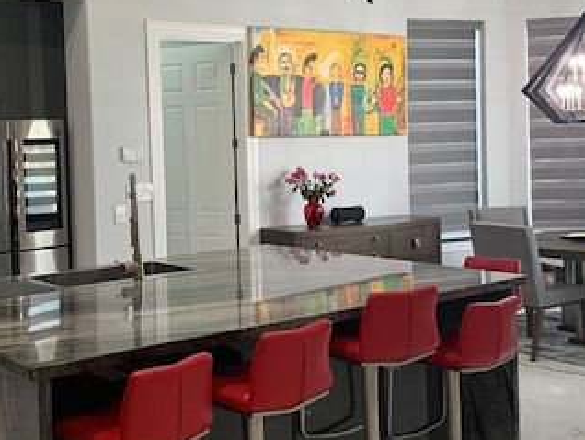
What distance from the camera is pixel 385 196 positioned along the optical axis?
7913 millimetres

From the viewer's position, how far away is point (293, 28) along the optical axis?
7.14 metres

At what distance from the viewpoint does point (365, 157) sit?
773cm

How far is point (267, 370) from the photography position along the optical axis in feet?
9.77

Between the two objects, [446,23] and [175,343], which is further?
[446,23]

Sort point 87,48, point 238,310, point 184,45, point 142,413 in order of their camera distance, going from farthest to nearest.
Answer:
point 184,45 → point 87,48 → point 238,310 → point 142,413

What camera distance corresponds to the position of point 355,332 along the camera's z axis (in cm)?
377

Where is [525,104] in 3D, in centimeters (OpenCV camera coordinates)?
(208, -105, 855)

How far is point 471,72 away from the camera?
8.52 metres

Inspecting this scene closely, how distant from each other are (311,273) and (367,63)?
12.8 feet

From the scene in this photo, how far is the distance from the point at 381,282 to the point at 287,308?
64 centimetres

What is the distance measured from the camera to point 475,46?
8.51 meters

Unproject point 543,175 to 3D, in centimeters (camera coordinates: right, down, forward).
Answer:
(226, -41, 866)

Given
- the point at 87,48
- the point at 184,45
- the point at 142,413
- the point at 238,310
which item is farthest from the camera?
the point at 184,45

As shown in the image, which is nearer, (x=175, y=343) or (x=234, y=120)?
(x=175, y=343)

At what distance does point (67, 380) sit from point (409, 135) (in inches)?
223

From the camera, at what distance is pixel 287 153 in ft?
23.7

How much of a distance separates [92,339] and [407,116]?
18.7 ft

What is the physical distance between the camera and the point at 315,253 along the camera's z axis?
4794 millimetres

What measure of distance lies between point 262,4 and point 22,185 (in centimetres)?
232

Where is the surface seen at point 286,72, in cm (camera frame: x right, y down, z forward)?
(-5, -113, 712)

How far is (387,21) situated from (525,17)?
56.5 inches

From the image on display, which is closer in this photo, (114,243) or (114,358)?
(114,358)
